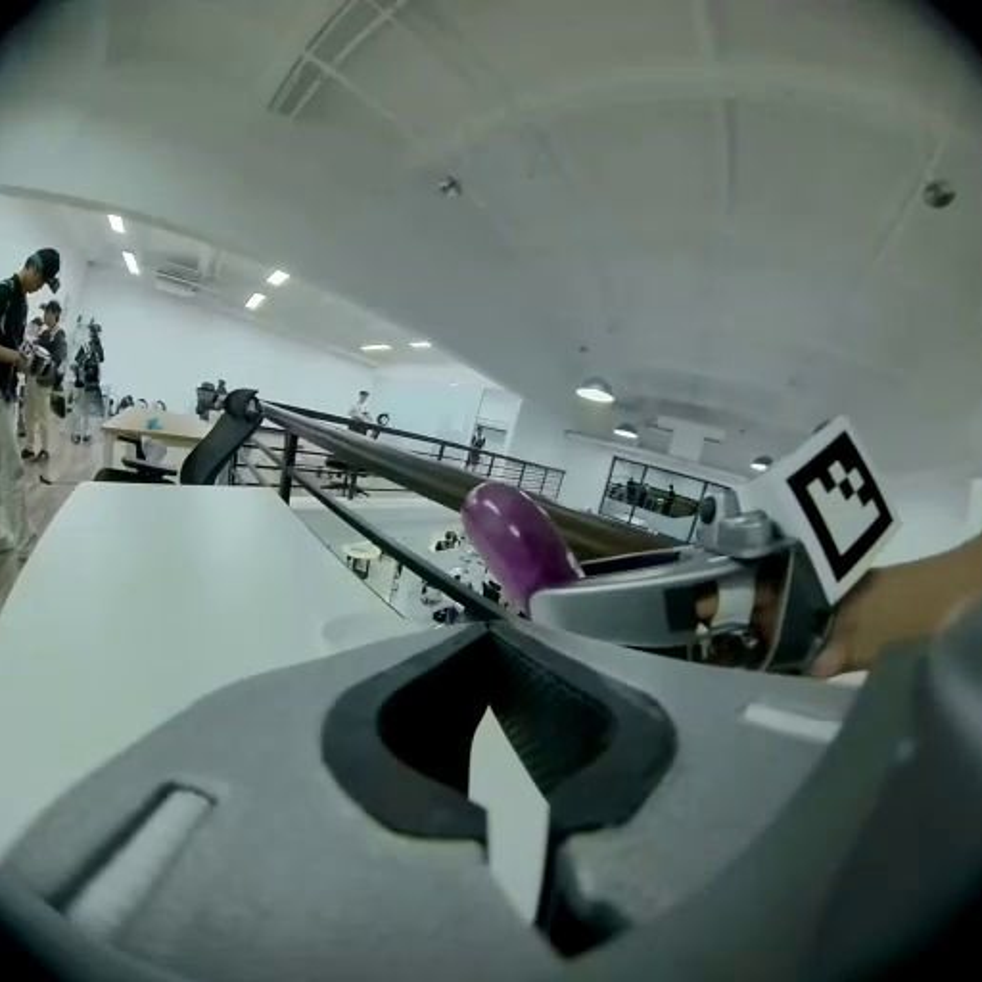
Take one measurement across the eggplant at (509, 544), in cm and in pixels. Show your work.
True span ~ 4.1 cm
Opposite edges: (485, 561), (549, 519)
Span in pixels = sqrt((549 - 485)**2 + (561 - 519)**2) = 77 px
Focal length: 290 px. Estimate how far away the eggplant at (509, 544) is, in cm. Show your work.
Distance = focal length * true span / span in pixels = 290 * 4.1 / 77 = 15.4 cm
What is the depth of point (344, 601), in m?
0.456
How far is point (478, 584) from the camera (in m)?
5.681
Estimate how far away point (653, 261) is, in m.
2.452
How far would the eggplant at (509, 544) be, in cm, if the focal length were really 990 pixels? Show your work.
Distance = focal length * true span / span in pixels = 990 * 4.1 / 77 = 52.7 cm
